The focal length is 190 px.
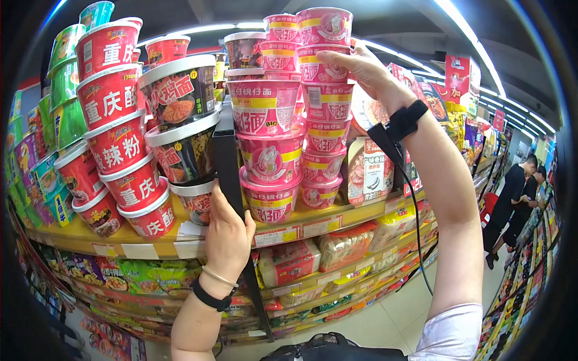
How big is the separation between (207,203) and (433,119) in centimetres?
37.1

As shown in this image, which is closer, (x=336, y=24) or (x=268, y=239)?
(x=336, y=24)

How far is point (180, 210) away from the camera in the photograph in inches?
13.80

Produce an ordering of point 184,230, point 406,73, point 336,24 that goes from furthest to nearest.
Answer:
point 406,73 → point 184,230 → point 336,24

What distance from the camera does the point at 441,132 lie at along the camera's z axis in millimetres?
174

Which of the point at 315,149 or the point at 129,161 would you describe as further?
the point at 315,149

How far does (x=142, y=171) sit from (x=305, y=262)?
45.2 centimetres

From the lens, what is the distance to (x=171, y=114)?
223 millimetres

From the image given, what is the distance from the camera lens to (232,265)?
0.811ft

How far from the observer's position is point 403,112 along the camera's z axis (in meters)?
0.20

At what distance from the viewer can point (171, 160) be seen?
0.25 metres

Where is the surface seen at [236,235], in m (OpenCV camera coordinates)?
(-0.074, 0.093, 0.256)

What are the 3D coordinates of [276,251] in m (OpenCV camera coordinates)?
(-0.029, 0.222, 0.494)

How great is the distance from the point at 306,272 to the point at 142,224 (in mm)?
452

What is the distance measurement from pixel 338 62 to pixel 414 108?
124mm

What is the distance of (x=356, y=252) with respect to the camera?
0.52 m

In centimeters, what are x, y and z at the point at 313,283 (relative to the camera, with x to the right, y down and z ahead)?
(8.7, 35.5, 51.4)

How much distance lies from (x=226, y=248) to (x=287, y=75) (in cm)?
34.1

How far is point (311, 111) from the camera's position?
0.991 feet

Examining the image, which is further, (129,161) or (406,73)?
(406,73)

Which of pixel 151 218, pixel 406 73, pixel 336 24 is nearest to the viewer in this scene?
pixel 336 24

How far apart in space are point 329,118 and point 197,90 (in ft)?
0.70

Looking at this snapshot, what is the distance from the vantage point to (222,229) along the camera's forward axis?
0.26 m
